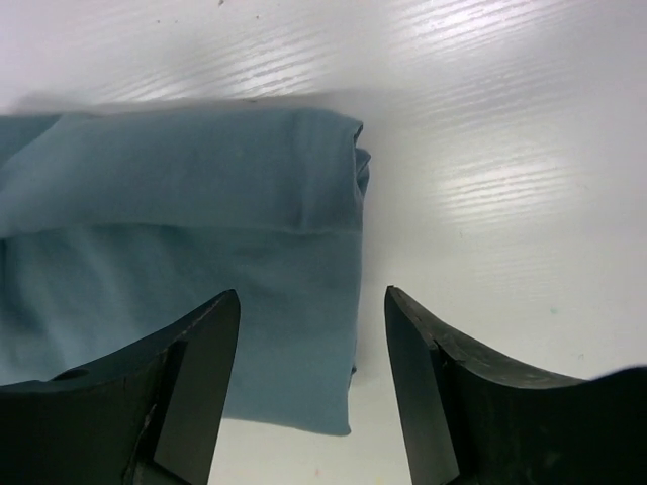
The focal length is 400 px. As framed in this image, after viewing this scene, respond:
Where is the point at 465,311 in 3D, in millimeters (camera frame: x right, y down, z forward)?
(93, 44, 266)

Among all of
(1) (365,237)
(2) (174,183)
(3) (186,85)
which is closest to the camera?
(2) (174,183)

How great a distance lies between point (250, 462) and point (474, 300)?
251 millimetres

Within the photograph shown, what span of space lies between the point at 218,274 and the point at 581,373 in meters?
0.257

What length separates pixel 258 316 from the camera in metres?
0.224

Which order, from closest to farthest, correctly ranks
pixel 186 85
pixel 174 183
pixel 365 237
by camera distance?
pixel 174 183 → pixel 186 85 → pixel 365 237

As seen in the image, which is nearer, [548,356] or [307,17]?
[307,17]

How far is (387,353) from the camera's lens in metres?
0.288

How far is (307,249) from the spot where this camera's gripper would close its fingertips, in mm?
64

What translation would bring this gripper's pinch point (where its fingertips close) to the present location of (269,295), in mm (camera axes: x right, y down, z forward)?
(-26, 9, 72)

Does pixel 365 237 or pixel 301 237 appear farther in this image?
pixel 365 237

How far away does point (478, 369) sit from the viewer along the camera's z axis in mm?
74

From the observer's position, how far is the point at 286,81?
0.695ft

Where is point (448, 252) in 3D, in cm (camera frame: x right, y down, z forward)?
(7.6, 0.4, 24.8)

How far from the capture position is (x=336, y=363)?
0.231 m

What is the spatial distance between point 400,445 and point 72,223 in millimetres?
290

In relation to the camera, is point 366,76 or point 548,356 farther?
point 548,356

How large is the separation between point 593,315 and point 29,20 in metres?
0.374

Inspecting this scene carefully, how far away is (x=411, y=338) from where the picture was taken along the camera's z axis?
0.103 meters

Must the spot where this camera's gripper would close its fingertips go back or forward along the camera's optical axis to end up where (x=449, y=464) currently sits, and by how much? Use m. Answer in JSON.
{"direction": "back", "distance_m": 0.076}

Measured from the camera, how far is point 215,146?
0.191 m

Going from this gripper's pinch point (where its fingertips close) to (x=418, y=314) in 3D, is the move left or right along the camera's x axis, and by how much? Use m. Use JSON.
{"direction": "right", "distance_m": 0.031}

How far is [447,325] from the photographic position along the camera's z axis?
10.4 cm

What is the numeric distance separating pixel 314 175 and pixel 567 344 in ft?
0.696

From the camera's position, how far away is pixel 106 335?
0.763 feet

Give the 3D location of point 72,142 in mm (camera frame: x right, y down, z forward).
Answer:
(-127, -51, 198)

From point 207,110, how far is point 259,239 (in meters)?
0.071
